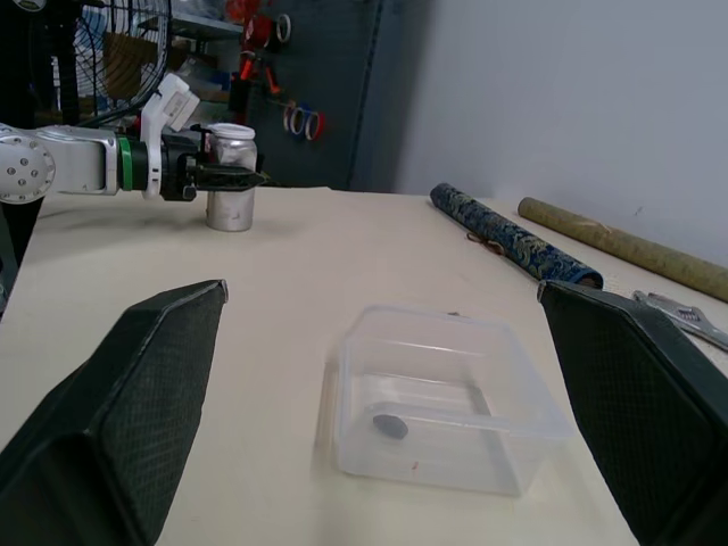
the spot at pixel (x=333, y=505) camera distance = 20.0cm
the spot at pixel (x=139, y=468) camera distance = 6.1cm
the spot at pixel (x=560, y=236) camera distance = 72.5cm
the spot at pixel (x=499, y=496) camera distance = 22.0cm
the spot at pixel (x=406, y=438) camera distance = 21.3cm
